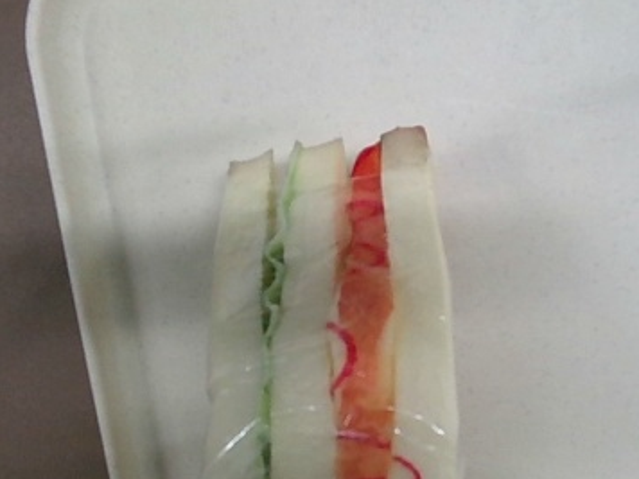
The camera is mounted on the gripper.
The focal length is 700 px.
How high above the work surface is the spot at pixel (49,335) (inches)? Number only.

0.0

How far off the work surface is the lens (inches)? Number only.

8.0

